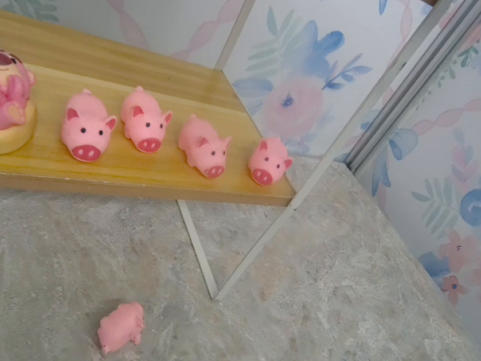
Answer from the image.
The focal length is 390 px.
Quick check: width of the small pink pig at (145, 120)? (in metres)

About 0.039 m

